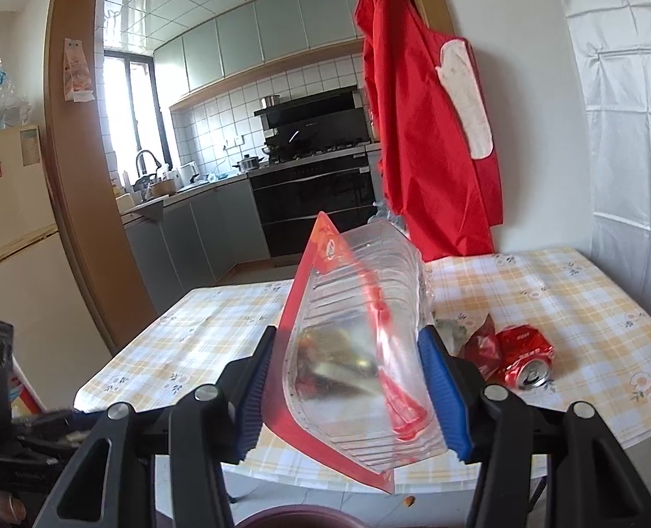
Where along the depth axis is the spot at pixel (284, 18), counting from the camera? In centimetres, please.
189.5 cm

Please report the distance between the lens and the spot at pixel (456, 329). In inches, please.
16.9 in

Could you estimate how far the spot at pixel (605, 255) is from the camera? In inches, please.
23.3 in

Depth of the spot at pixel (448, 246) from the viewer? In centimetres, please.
75.3 cm

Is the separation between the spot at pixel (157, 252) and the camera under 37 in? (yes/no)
no

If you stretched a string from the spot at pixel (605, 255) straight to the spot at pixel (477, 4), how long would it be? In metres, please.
0.737 m

